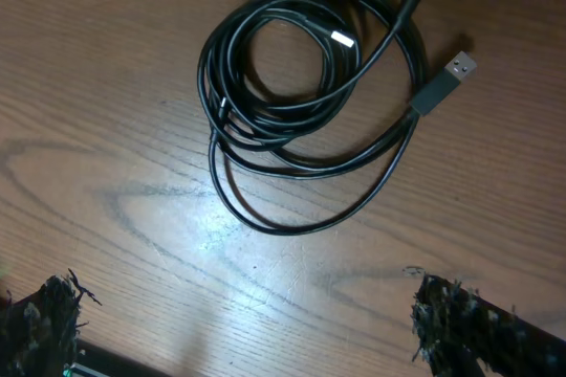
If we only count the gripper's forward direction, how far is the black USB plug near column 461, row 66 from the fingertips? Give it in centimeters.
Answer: 13.7 centimeters in the pointing direction.
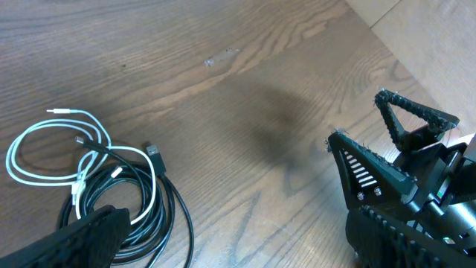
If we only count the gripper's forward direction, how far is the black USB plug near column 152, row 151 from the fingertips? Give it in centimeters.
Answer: 20.1 centimeters in the pointing direction.
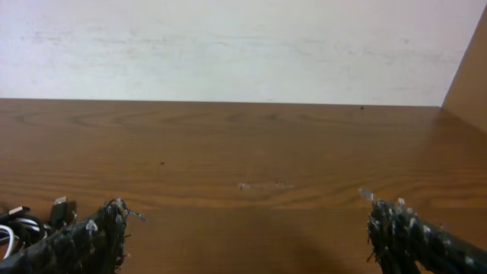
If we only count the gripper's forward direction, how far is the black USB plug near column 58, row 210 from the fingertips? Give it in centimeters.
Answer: 15.2 centimeters in the pointing direction.
